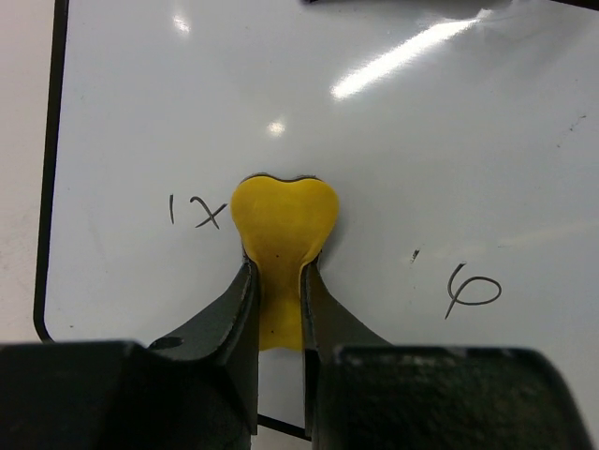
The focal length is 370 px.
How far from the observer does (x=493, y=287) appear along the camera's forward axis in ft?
0.494

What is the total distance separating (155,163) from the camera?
0.166 metres

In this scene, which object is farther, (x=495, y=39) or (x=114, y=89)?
(x=114, y=89)

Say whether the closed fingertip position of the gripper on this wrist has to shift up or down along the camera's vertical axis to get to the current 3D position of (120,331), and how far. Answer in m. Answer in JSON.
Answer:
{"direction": "down", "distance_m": 0.034}

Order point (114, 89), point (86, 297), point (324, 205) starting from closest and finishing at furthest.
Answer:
point (324, 205) → point (114, 89) → point (86, 297)

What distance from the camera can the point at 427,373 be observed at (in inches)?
1.28

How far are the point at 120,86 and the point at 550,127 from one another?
0.179m

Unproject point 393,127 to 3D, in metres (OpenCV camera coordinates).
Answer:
(0.038, -0.040, 0.147)

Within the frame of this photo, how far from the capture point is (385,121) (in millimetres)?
147

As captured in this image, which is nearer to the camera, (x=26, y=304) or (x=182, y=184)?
(x=182, y=184)

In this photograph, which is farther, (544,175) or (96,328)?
(96,328)

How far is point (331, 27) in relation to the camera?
14.5cm

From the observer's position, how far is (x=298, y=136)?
0.154m

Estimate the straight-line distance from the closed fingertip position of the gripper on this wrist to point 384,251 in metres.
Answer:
0.043

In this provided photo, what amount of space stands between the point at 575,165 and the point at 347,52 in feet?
0.320

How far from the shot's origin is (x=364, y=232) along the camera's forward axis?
0.512 feet

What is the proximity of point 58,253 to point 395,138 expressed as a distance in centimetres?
17.2

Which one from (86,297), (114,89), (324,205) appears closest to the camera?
(324,205)

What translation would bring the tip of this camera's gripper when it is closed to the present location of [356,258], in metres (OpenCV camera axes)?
(0.030, -0.005, 0.009)

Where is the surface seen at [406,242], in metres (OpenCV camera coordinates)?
(0.046, 0.005, 0.154)

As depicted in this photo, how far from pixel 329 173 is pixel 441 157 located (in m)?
0.045

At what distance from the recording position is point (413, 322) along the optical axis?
0.159 metres

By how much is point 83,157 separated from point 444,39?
165mm

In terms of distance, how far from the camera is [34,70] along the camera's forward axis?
0.556 feet

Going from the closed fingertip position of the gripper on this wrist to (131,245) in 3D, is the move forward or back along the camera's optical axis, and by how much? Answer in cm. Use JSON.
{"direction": "forward", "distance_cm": 2.6}

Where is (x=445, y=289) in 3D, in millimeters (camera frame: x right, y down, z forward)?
(62, 25, 154)

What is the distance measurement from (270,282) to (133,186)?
92mm
